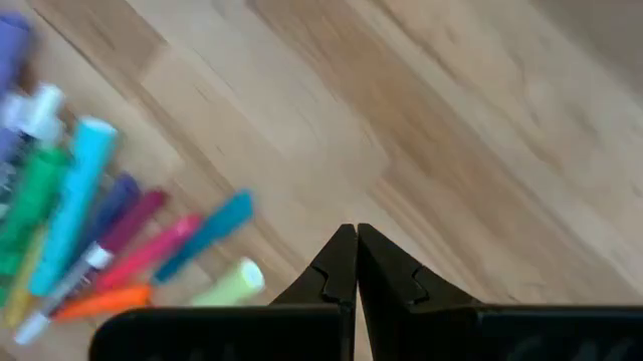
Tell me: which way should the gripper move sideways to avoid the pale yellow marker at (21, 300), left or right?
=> right
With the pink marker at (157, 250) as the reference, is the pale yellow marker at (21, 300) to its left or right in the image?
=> left
